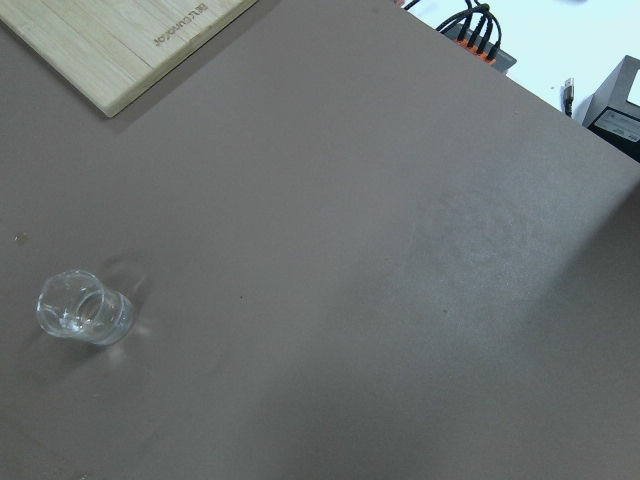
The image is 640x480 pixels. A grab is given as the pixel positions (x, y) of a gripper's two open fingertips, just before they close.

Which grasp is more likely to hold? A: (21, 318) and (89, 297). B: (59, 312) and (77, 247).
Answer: A

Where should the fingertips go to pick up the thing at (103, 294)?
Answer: [[66, 363], [112, 274]]

